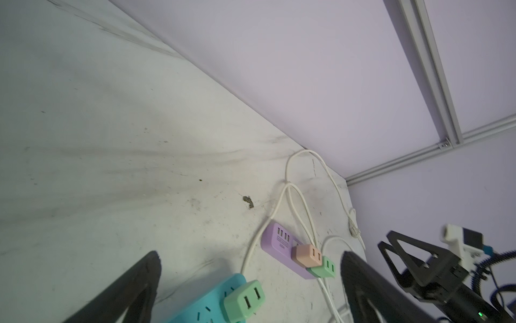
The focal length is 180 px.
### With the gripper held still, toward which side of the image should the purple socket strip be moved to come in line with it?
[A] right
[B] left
[B] left

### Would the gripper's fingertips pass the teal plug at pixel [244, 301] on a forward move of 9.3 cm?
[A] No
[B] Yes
[B] Yes

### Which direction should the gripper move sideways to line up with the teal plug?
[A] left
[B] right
[A] left

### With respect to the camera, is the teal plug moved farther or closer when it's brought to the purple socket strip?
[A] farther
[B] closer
[A] farther

